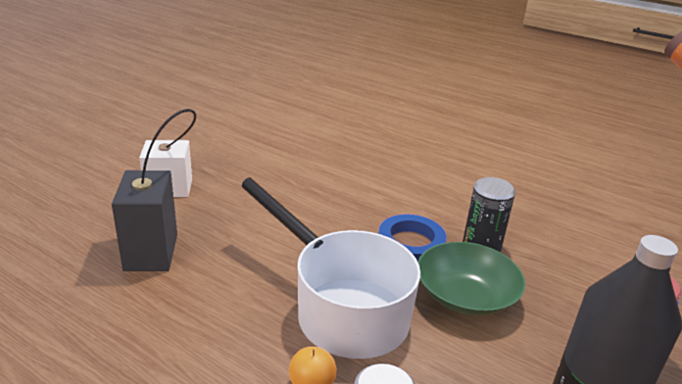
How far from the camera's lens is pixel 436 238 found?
1054 millimetres

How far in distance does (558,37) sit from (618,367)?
171.6 centimetres

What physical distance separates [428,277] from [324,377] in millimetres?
282

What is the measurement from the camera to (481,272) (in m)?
1.003

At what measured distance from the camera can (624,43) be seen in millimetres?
2020

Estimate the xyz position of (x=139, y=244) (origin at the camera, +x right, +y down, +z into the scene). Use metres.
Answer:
(-0.311, 0.081, 0.940)

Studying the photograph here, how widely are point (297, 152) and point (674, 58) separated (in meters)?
0.710

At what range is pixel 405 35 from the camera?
2.052 metres

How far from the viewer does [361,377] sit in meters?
0.661

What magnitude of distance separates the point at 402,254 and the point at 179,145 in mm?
490

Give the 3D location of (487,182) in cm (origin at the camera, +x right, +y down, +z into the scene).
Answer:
(23.9, -1.5, 102.8)

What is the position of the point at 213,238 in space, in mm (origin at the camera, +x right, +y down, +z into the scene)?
(-221, 80, 1055)

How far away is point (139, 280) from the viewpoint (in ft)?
3.119

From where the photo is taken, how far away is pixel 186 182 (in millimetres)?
1140

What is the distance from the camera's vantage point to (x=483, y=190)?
100.6 centimetres

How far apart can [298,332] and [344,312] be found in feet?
0.369

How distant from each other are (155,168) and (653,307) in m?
0.839

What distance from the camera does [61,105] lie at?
1471mm
